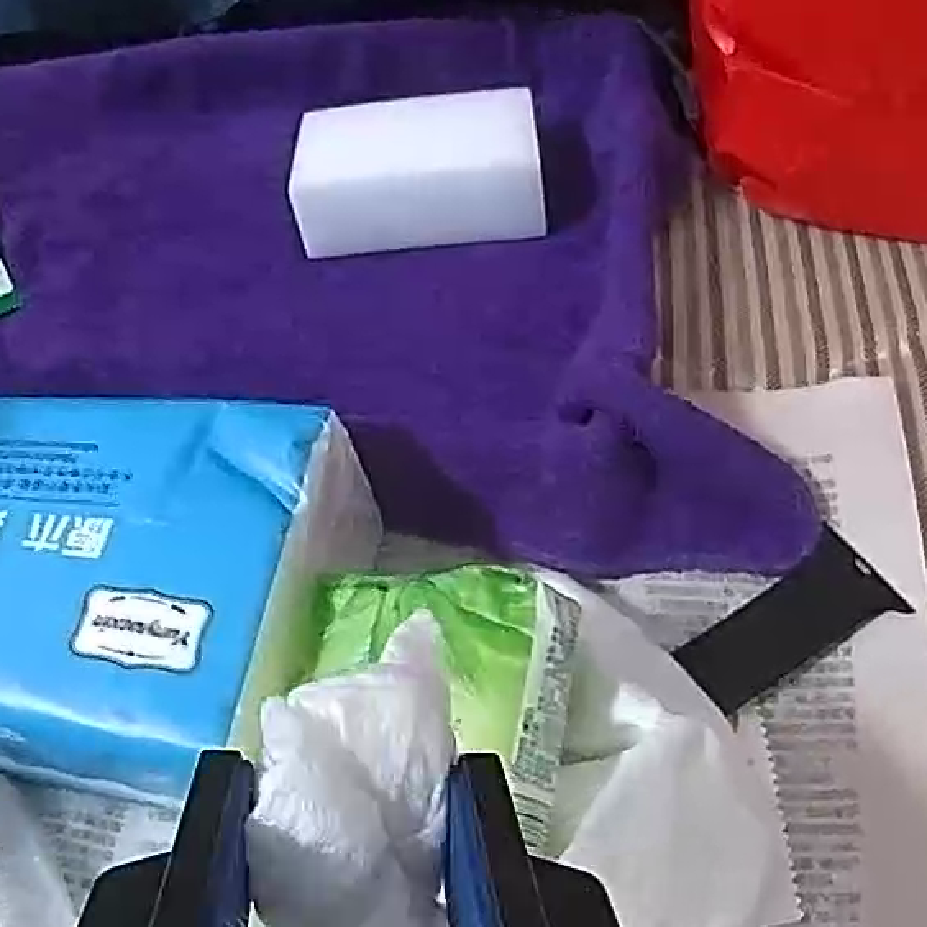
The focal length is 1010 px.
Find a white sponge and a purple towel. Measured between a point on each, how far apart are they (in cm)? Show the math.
White sponge: pixel (420, 171), depth ≈ 30.2 cm
Purple towel: pixel (199, 278), depth ≈ 33.9 cm
Offset across the image ≈ 7.8 cm
Depth offset = 33.9 - 30.2 = 3.7 cm
Total distance = sqrt(offset across the image^2 + depth offset^2) = sqrt(7.8^2 + 3.7^2) = 8.6 cm
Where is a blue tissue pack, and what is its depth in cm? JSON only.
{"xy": [48, 575], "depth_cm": 20.6}
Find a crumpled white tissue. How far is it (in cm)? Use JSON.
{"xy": [355, 771], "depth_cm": 12.0}
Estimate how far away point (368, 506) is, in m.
0.249
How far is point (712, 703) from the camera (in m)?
0.201
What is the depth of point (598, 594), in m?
0.241
